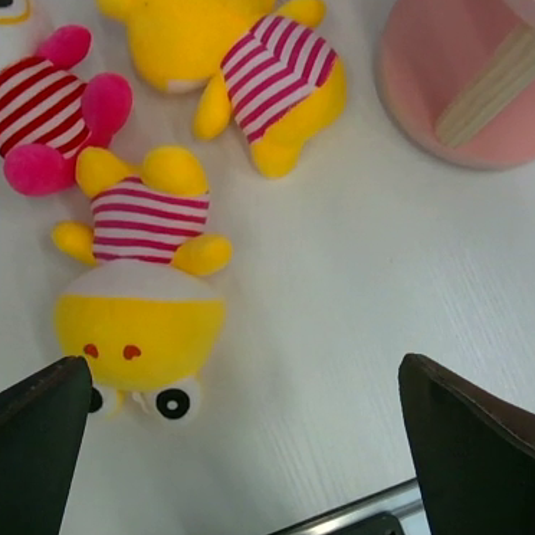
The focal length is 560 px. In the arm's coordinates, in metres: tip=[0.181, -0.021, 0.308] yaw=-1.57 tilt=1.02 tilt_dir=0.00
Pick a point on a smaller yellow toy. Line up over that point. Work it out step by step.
Smaller yellow toy: pixel (140, 315)
Spot straight below the gripper: (244, 379)
Error right in the picture: about -0.067 m
Error up in the picture: about 0.040 m
Picture right, in the arm's axes = (cos(yaw), sin(yaw)) = (cos(-1.57), sin(-1.57)) = (0.001, -1.000)
Picture up, in the arm's axes = (-sin(yaw), cos(yaw)) = (1.000, 0.001)
Move = error right * picture right + error up * picture up = -0.067 * (0.001, -1.000) + 0.040 * (1.000, 0.001) = (0.040, 0.067) m
Target = tip + move = (0.181, -0.021) + (0.040, 0.067) = (0.221, 0.046) m
Length of the move = sqrt(0.040^2 + 0.067^2) = 0.078 m
Lined up to begin with (within 0.02 m)? 0.078 >= 0.02, so no
